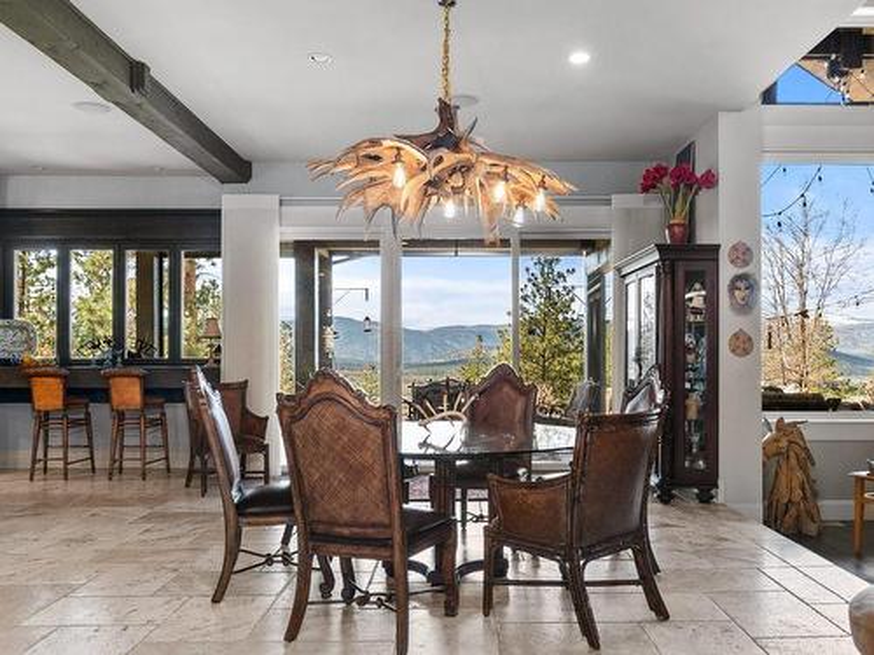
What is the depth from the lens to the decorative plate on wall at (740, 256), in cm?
560.9
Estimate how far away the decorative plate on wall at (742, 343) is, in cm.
563.7
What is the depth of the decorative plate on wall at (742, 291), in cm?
562.5
